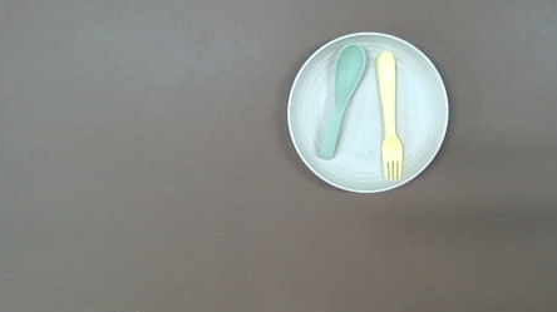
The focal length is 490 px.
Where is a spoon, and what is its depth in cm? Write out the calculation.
Pixel: (349, 69)
Edge pixels: (327, 158), (355, 46)
Apparent span = √((355 - 327)² + (158 - 46)²) = 115 px
Actual span ≈ 14.6 cm
Distance = focal length · actual span / apparent span = 490 · 14.6 / 115 = 62.2 cm
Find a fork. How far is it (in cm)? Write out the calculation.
Pixel: (385, 63)
Edge pixels: (384, 53), (394, 179)
Apparent span = √((394 - 384)² + (179 - 53)²) = 126 px
Actual span ≈ 16.1 cm
Distance = focal length · actual span / apparent span = 490 · 16.1 / 126 = 62.6 cm
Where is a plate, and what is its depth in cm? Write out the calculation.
Pixel: (422, 109)
Edge pixels: (287, 112), (448, 112)
Apparent span = 448 - 287 = 161 px
Actual span ≈ 20.4 cm
Distance = focal length · actual span / apparent span = 490 · 20.4 / 161 = 62.1 cm
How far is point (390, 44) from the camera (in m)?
0.610
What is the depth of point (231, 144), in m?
0.640
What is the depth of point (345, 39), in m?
0.610
